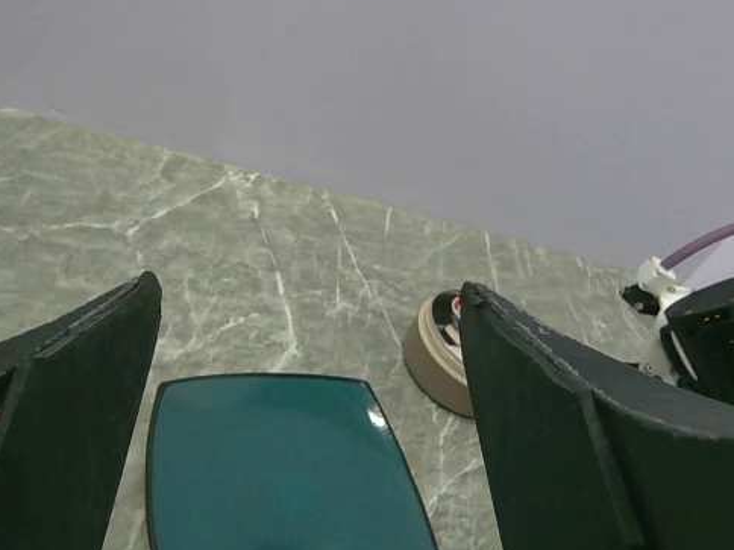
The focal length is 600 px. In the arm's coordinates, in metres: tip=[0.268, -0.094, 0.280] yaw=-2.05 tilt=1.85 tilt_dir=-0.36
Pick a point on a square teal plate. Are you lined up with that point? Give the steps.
Square teal plate: at (287, 476)
Going straight down, the gripper lands: below the picture
Gap right in the picture ≈ 0.082 m
Gap up in the picture ≈ 0.122 m
Picture right, in the arm's axes = (cos(yaw), sin(yaw)) = (cos(-2.05), sin(-2.05)) = (-0.461, -0.887)
Picture up, in the arm's axes = (-sin(yaw), cos(yaw)) = (0.887, -0.461)
Move = gap right × picture right + gap up × picture up = 0.082 × (-0.461, -0.887) + 0.122 × (0.887, -0.461) = (0.070, -0.129) m
Goal = tip + move = (0.268, -0.094) + (0.070, -0.129) = (0.338, -0.223) m
Distance to move = √(0.070² + (-0.129)²) = 0.147 m
Lined up (within 0.02 m)? 0.147 ≥ 0.02, so no
